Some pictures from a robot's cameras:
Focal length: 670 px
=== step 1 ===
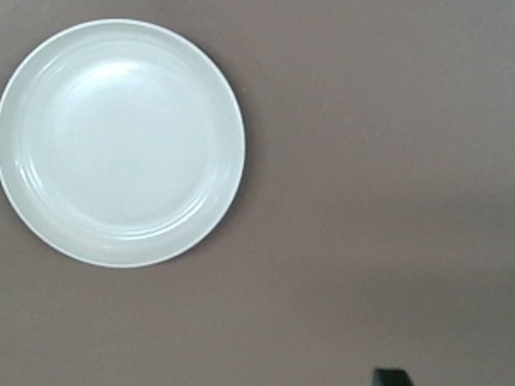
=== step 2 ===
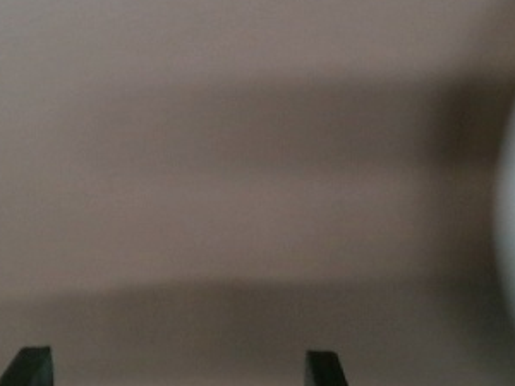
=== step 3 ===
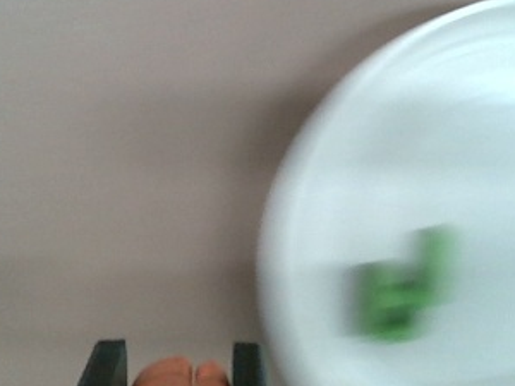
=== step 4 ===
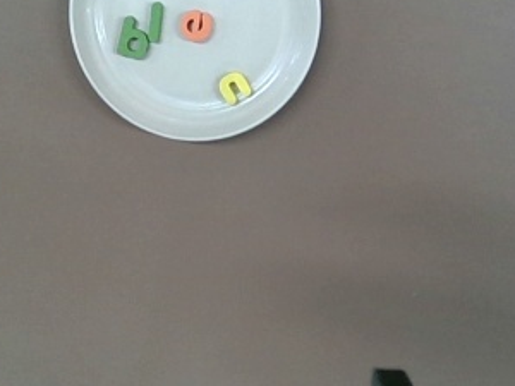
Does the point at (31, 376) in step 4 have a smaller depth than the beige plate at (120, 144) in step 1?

nope

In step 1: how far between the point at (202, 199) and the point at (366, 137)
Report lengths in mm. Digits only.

145

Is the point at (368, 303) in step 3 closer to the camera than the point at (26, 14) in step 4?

yep

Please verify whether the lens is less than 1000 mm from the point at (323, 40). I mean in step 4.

yep

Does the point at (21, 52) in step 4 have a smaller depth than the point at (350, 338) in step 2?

nope

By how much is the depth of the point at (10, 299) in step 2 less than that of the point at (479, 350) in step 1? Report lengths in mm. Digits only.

359

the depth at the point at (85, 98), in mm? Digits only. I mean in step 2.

214

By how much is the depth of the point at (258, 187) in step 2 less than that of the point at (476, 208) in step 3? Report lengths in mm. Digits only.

50

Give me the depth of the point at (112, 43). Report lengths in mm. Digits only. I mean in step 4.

535

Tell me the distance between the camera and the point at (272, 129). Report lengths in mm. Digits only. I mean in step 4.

567

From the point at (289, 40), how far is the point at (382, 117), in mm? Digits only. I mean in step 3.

46

